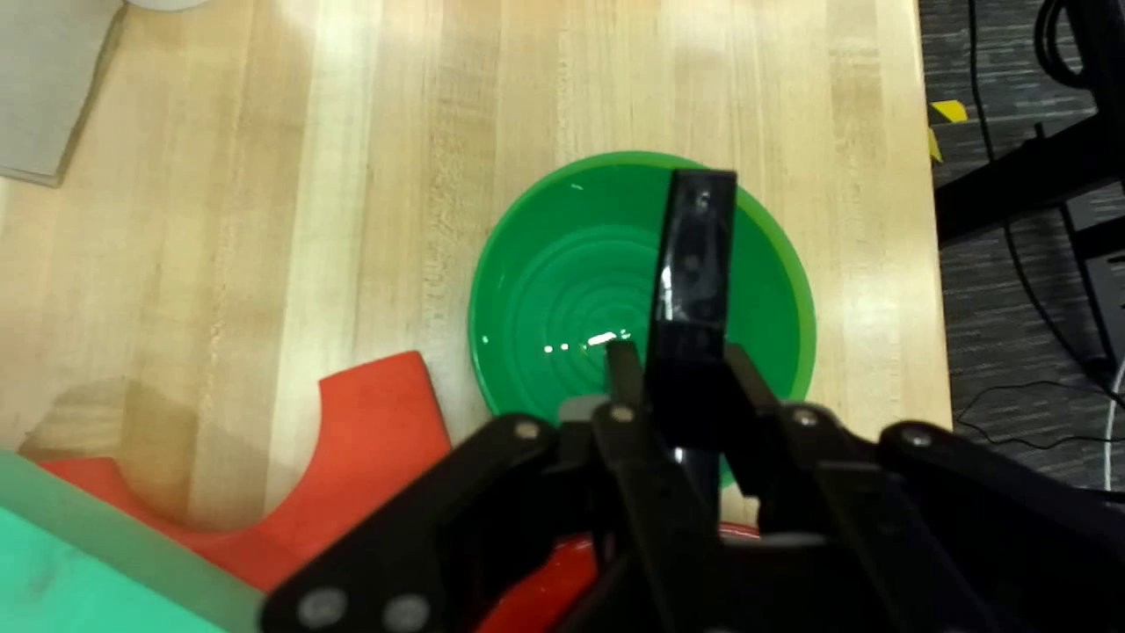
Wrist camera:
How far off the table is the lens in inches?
10.4 inches

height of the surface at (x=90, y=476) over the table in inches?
0.9 inches

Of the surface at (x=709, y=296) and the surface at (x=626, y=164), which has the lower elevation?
the surface at (x=626, y=164)

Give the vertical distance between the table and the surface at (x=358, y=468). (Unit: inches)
1.6 inches

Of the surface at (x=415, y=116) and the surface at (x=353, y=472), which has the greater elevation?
the surface at (x=353, y=472)

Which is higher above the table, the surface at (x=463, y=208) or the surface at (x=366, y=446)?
the surface at (x=366, y=446)

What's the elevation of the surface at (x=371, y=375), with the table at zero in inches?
1.6 inches

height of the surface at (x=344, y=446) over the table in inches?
1.6 inches

